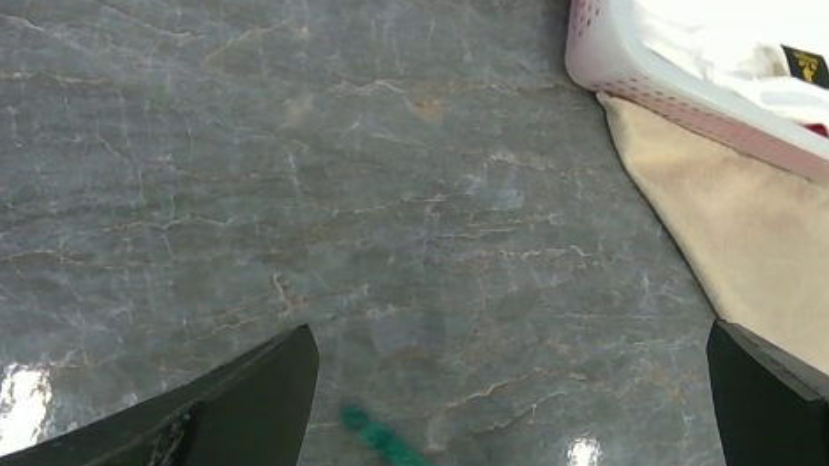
How big is the gap between the gripper tips and the knife at column 406, row 465? I need it in cm. Tell me briefly. Answer: 25.8cm.
